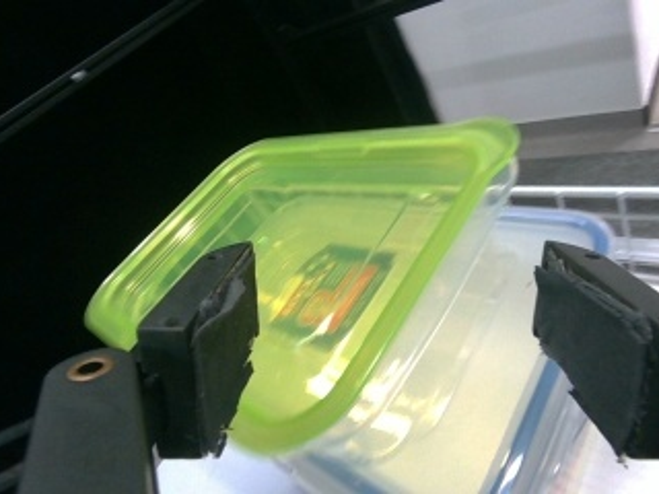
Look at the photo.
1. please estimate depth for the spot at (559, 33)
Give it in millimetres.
1384
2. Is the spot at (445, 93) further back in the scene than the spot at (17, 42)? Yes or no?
Yes
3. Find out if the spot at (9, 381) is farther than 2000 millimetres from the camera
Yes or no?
No
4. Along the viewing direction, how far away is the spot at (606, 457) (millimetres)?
159
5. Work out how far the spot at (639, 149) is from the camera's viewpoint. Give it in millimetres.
1391
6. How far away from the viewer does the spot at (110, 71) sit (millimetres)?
1063
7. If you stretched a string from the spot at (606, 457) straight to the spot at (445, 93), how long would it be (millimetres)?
1781
